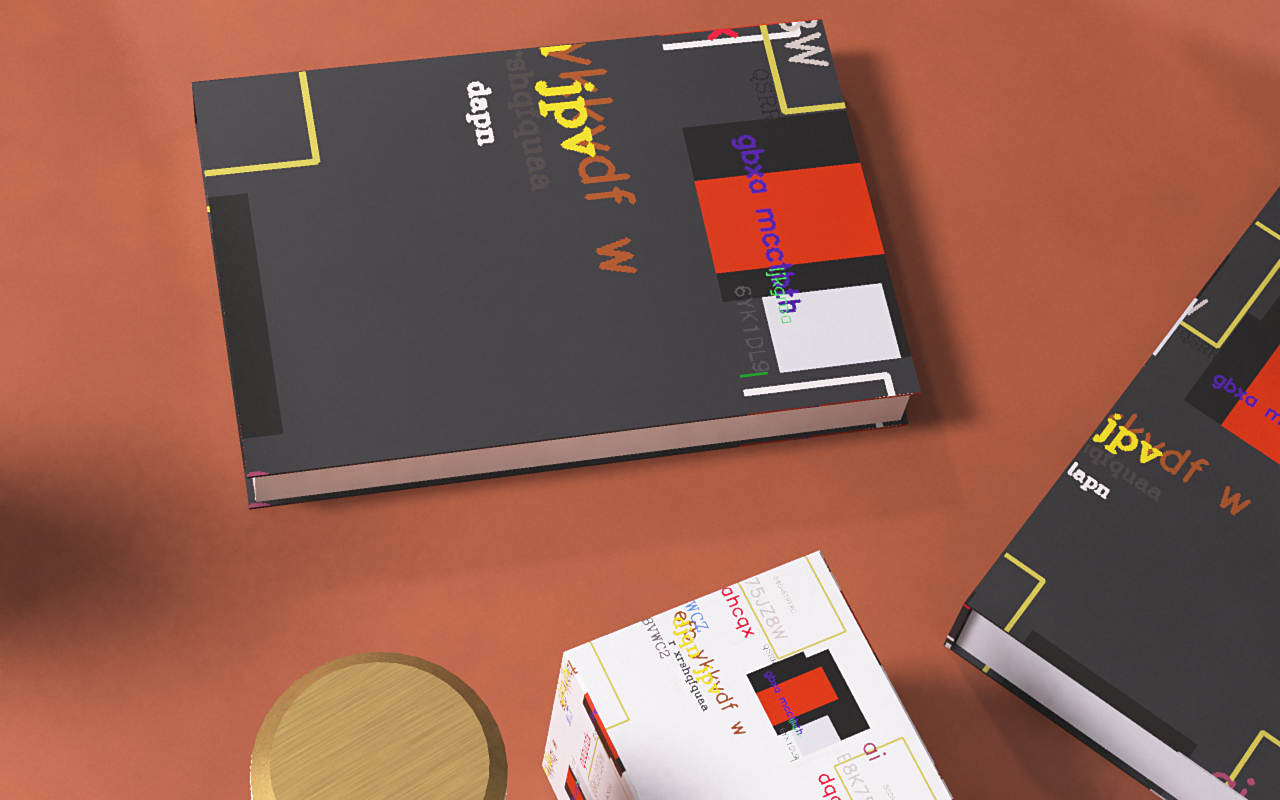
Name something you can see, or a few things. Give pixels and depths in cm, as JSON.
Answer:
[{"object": "book", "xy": [545, 260], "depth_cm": 76.7}]

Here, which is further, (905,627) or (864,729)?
(905,627)

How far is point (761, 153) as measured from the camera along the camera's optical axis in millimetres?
791

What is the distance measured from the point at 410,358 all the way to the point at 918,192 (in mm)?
164

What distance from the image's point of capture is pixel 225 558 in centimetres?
73.8

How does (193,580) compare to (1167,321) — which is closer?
(193,580)

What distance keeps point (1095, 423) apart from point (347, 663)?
0.911ft

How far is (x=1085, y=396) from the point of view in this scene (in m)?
0.787

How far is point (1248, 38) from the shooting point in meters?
0.852

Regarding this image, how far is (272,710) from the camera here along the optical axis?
1.905ft

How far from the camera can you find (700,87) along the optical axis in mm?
799

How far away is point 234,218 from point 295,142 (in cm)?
3.0

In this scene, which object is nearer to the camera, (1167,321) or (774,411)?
(774,411)

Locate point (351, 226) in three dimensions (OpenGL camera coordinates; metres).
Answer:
(-0.079, 0.048, -0.766)

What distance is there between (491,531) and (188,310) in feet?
0.348

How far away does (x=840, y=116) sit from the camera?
799mm

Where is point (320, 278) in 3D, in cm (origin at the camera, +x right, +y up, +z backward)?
(-8.7, 3.3, -75.8)

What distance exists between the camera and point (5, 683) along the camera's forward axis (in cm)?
71.6
